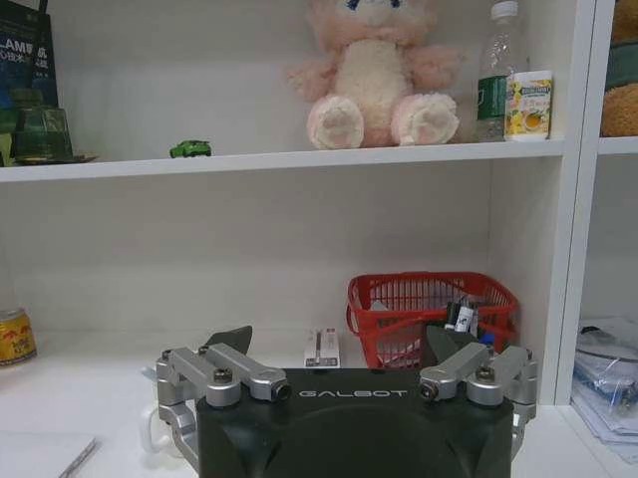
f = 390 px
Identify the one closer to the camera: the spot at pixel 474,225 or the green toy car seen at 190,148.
green toy car seen at 190,148
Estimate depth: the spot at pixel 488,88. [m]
0.530
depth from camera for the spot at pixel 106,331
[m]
0.825
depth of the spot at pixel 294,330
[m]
0.783
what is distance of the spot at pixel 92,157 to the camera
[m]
0.662
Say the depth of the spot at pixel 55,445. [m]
0.478
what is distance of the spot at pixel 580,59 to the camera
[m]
0.425
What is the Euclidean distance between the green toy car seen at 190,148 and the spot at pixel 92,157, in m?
0.236
